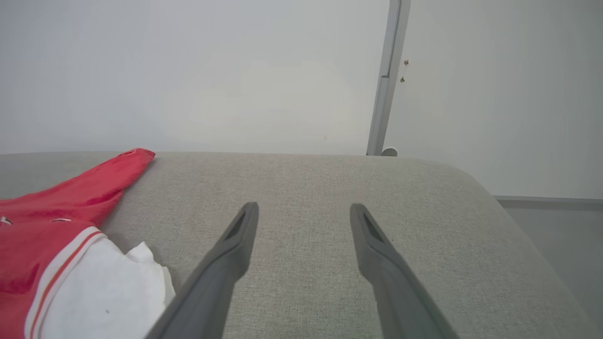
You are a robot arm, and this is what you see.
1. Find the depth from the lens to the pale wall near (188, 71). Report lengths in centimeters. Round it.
Looks like 51 cm.
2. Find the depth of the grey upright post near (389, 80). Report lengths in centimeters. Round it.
Looks like 53 cm.
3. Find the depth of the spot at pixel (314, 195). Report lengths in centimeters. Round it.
Looks like 31 cm.
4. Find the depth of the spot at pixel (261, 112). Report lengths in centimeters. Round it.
Looks like 55 cm.
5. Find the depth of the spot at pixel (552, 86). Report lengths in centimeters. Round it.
Looks like 52 cm.
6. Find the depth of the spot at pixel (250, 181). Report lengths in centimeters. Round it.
Looks like 33 cm.
